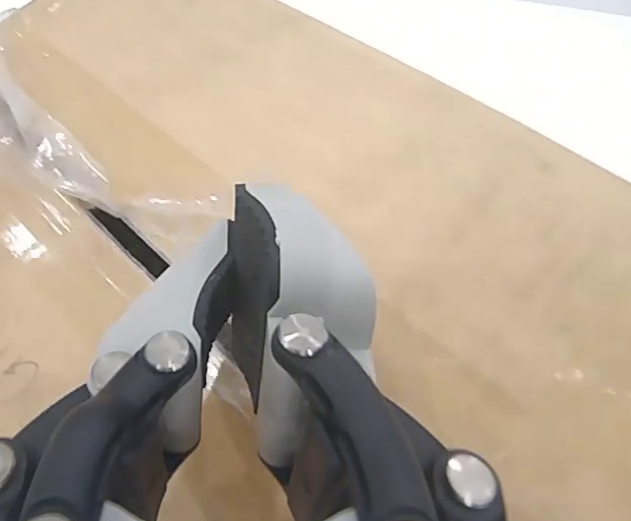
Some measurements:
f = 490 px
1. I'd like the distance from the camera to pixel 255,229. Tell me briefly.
Close to 11.0 cm.
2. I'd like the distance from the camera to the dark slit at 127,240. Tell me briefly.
Close to 16.8 cm.
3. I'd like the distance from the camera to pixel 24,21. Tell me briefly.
Close to 21.2 cm.
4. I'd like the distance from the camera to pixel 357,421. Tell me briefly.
Close to 7.7 cm.
